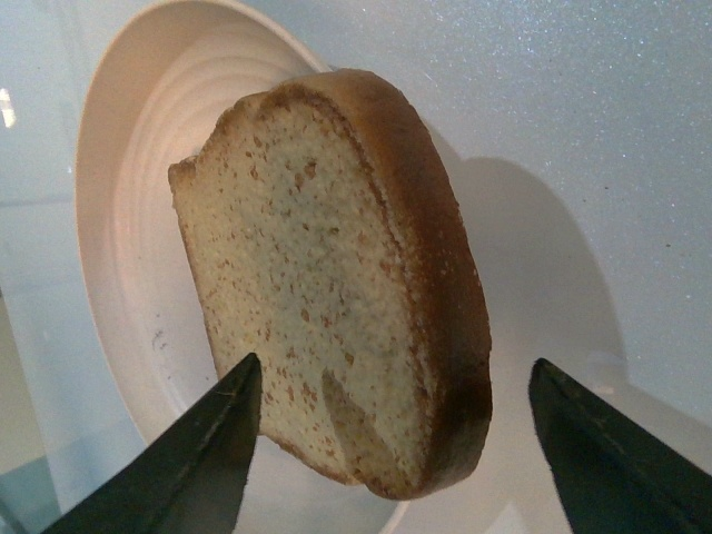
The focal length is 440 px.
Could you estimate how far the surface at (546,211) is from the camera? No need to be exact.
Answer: 12 cm or so.
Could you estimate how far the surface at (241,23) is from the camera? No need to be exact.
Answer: 14 cm or so.
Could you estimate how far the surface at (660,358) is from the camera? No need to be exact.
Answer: 11 cm or so.
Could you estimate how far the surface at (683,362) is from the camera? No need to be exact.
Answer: 11 cm or so.
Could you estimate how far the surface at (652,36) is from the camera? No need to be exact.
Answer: 10 cm or so.
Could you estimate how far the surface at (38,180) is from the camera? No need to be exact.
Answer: 36 cm or so.
